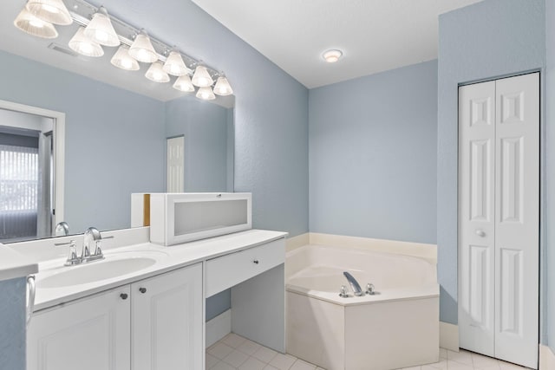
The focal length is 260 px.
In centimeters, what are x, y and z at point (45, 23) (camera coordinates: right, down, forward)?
(-103, -72, 117)

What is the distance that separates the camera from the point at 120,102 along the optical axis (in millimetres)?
1448

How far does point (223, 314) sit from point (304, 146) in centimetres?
194

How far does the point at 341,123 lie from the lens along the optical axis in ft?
9.70

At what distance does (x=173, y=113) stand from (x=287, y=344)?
1784mm

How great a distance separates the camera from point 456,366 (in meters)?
1.71

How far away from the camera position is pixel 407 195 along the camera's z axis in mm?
2609

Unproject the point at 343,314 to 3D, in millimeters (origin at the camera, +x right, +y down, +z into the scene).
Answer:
(415, 809, 1645)

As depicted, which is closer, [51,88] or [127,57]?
[51,88]

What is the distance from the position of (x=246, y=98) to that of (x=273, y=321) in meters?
1.79

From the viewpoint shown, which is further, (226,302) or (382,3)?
(226,302)

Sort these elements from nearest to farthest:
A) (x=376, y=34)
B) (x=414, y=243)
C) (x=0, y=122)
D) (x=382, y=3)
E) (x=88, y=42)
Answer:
(x=0, y=122) → (x=88, y=42) → (x=382, y=3) → (x=376, y=34) → (x=414, y=243)

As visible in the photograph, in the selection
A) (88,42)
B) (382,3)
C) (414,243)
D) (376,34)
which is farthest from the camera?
(414,243)

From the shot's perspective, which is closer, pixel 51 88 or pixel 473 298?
pixel 51 88

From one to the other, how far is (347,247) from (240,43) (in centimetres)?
225

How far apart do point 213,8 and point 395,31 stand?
4.62ft

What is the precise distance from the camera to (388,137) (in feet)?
8.84

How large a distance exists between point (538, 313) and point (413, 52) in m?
2.17

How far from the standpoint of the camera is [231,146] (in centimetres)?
211

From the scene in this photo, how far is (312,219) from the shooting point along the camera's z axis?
3139mm

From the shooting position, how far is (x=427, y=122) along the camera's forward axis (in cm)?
251

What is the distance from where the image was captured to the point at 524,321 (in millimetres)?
1691

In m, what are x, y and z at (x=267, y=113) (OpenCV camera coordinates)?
(-0.09, -0.68, 2.47)
